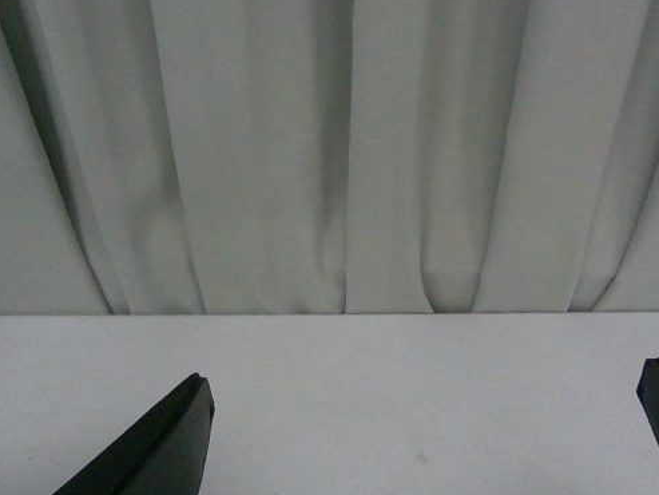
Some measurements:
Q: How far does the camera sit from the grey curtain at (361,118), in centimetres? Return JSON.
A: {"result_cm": 40}
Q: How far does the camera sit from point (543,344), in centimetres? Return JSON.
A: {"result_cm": 50}
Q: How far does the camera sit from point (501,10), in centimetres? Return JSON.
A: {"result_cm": 38}
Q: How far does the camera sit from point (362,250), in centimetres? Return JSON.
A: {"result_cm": 49}
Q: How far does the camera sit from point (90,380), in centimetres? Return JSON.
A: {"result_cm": 49}
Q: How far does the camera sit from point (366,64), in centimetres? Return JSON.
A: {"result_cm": 38}
